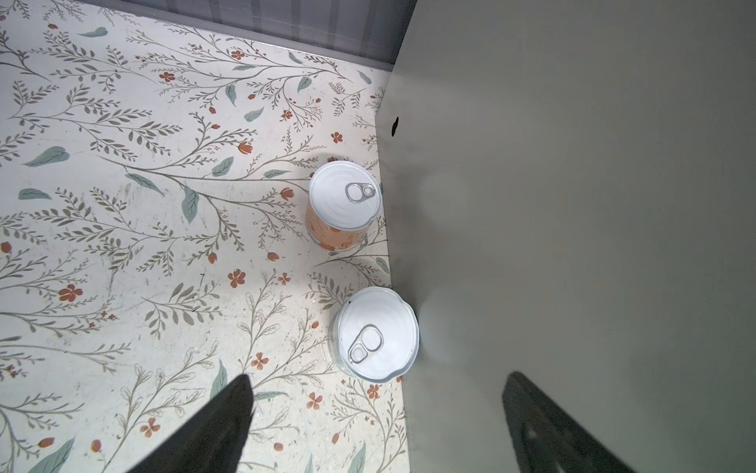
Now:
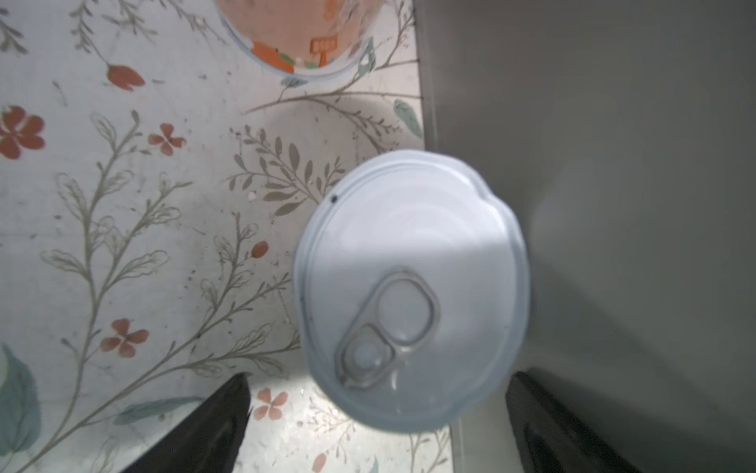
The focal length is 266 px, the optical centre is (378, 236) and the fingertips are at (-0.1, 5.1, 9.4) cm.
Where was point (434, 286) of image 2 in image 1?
[381, 331]
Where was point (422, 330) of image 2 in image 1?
[378, 346]
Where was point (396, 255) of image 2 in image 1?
[369, 320]
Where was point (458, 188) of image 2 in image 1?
[392, 298]
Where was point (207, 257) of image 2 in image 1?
[294, 327]
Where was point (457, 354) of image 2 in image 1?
[391, 356]
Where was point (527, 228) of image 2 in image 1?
[417, 311]
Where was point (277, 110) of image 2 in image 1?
[326, 265]
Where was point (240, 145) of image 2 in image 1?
[310, 280]
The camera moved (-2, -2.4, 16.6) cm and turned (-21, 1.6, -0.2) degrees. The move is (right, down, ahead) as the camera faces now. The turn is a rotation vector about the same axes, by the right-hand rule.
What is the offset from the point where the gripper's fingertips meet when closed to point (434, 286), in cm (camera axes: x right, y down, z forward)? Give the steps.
In image 1: (381, 331)
Lens distortion: small
With the camera's turn undone = (381, 331) rotated by (21, -1.6, 0.2) degrees = (373, 230)
Disparity in x = 373 - 434 = -61 px
Pixels from centre = 373 - 378 = -5 px
Depth = (focal length * move right - pixels from centre * move ahead) / disparity = (266 * (-2) - (-5) * 16.6) / (-61) = (-532 - (-83)) / (-61) = -449 / (-61) = 7.4 cm
Right of the camera = (x - centre x) * depth / focal length = (434 - 378) * 7.4 / 266 = 1.6 cm
Down from the camera = (y - centre y) * depth / focal length = (286 - 236) * 7.4 / 266 = 1.4 cm
From the fingertips = (right, down, depth) - fingertips = (1.6, 1.4, 7.4) - (-0.1, 5.1, 9.4) = (1.7, -3.7, -2.0) cm
Is that point where the fingertips would close? no
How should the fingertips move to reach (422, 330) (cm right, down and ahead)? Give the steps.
In image 1: (378, 346)
Lens distortion: small, but non-square pixels can throw off triangulation
Depth by eye: about 7.7 cm
Right of the camera: about 1.3 cm
Down from the camera: about 2.5 cm
From the fingertips = (right, down, depth) - fingertips = (1.3, 2.5, 7.7) - (-0.1, 5.1, 9.4) = (1.4, -2.6, -1.7) cm
Is that point where the fingertips would close? no
